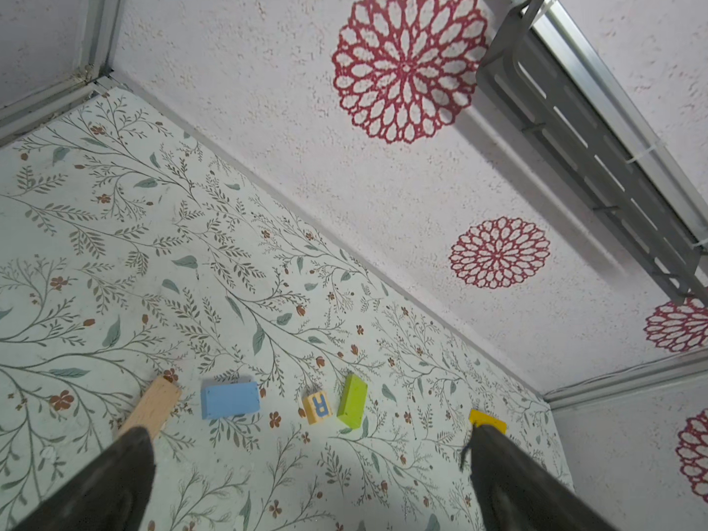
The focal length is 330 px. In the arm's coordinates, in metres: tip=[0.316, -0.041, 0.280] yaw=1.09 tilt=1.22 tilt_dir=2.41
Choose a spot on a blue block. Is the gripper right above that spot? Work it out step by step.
Blue block: at (232, 398)
Where the gripper would land: (114, 512)
Gap right in the image ≈ 0.082 m
Gap up in the image ≈ 0.094 m
Image right, in the arm's axes = (cos(yaw), sin(yaw)) = (cos(1.09), sin(1.09)) = (0.462, 0.887)
Image up, in the arm's axes = (-sin(yaw), cos(yaw)) = (-0.887, 0.462)
Move = gap right × image right + gap up × image up = 0.082 × (0.462, 0.887) + 0.094 × (-0.887, 0.462) = (-0.045, 0.116) m
New position = tip + move = (0.316, -0.041) + (-0.045, 0.116) = (0.271, 0.075) m
Length of the move = √((-0.045)² + 0.116²) = 0.124 m
Lined up (within 0.02 m)? 0.124 ≥ 0.02, so no
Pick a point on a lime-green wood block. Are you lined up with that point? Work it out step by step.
Lime-green wood block: at (354, 388)
Where the gripper would land: (114, 512)
Gap right in the image ≈ 0.257 m
Gap up in the image ≈ 0.137 m
Image right, in the arm's axes = (cos(yaw), sin(yaw)) = (cos(1.09), sin(1.09)) = (0.462, 0.887)
Image up, in the arm's axes = (-sin(yaw), cos(yaw)) = (-0.887, 0.462)
Move = gap right × image right + gap up × image up = 0.257 × (0.462, 0.887) + 0.137 × (-0.887, 0.462) = (-0.003, 0.291) m
New position = tip + move = (0.316, -0.041) + (-0.003, 0.291) = (0.313, 0.250) m
Length of the move = √((-0.003)² + 0.291²) = 0.291 m
Lined up (within 0.02 m)? 0.291 ≥ 0.02, so no
